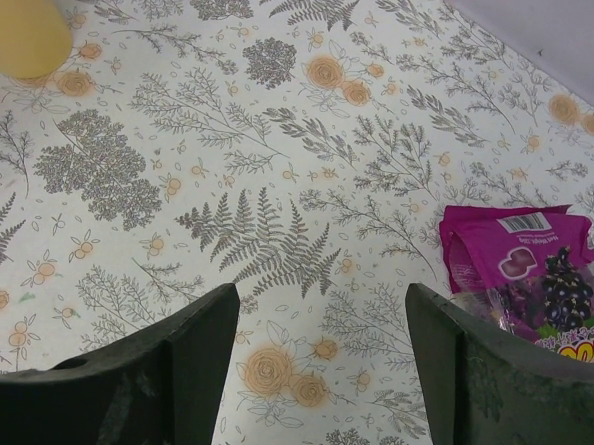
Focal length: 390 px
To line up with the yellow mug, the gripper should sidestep left.
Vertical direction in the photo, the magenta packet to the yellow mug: up.
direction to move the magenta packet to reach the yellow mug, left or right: left
